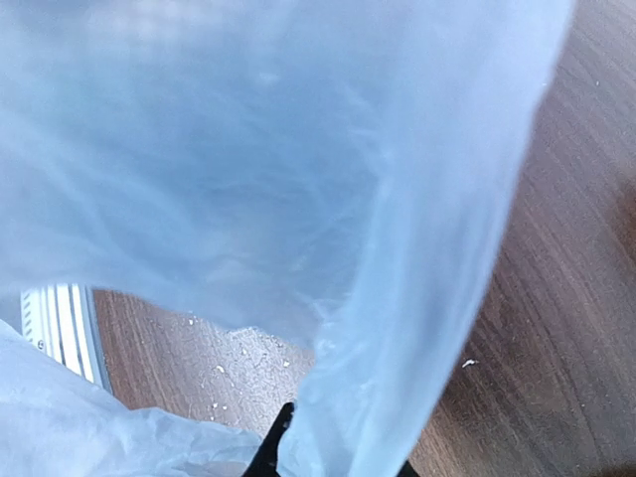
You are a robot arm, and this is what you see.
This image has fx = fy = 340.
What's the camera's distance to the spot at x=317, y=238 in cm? 20.1
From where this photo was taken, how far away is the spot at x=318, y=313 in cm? 19.3
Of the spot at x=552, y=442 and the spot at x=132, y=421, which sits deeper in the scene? spot at x=132, y=421
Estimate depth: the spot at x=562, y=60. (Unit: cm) 20.4
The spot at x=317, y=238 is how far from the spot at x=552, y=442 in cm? 18.4
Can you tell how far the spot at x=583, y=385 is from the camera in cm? 13.6
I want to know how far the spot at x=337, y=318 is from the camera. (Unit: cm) 18.9
